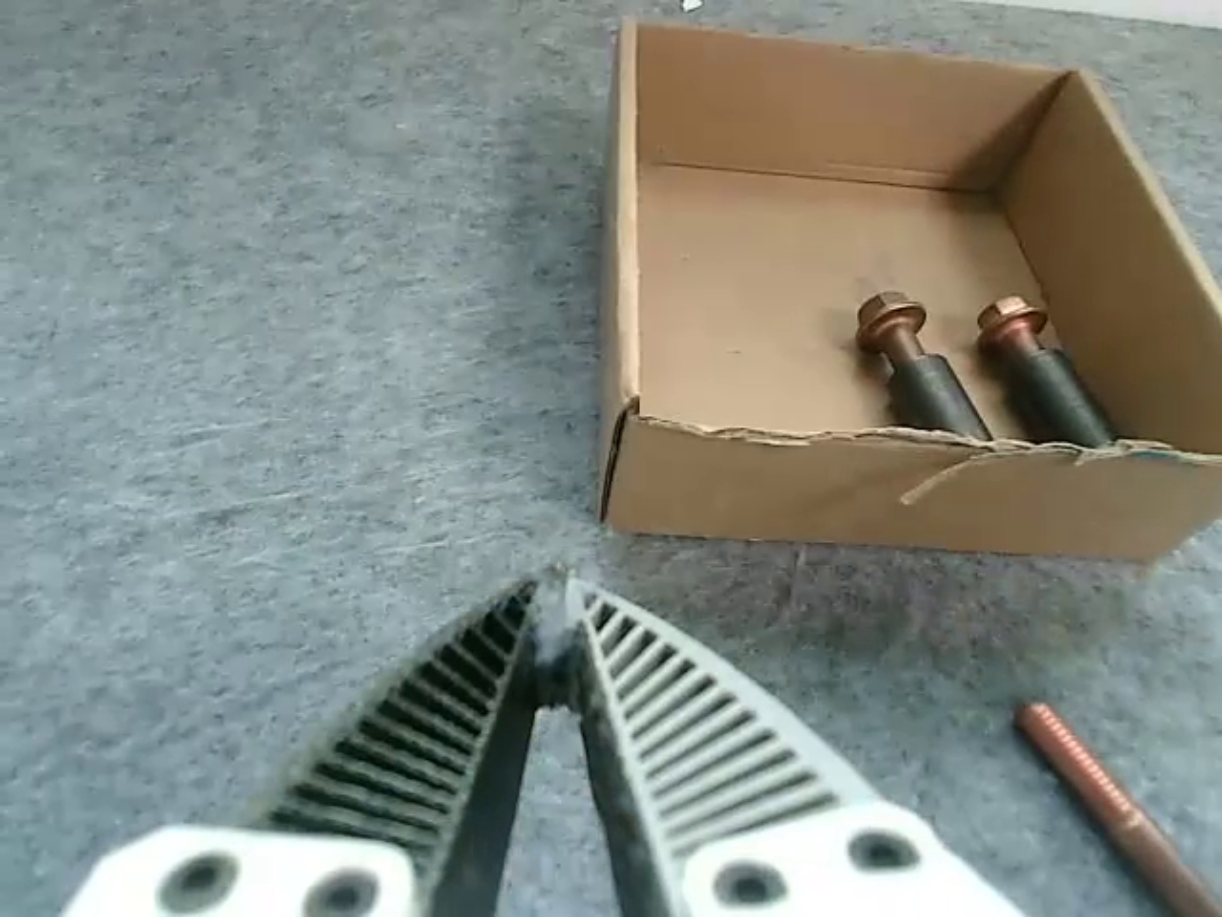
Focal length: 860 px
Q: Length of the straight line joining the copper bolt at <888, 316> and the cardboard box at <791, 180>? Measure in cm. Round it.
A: 8
